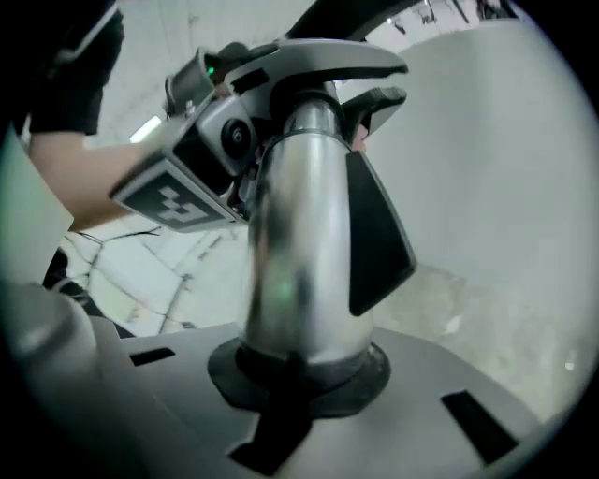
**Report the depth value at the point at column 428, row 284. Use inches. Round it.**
14 inches

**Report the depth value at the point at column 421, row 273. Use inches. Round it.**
16 inches

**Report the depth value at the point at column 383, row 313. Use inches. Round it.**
16 inches

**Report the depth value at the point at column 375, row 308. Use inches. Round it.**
17 inches

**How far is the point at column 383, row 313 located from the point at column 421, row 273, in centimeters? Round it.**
20 centimeters

